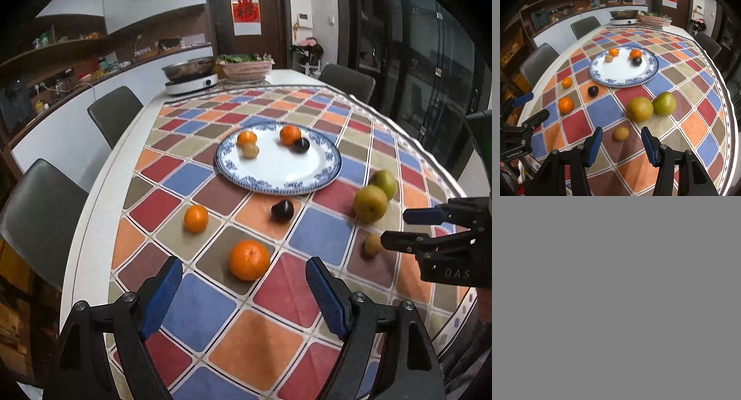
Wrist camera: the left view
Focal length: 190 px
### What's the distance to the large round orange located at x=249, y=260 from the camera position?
The large round orange located at x=249, y=260 sits about 17.1 centimeters away.

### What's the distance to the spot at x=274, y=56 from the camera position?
The spot at x=274, y=56 sits about 181.8 centimeters away.

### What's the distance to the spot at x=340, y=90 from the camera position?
The spot at x=340, y=90 sits about 68.9 centimeters away.

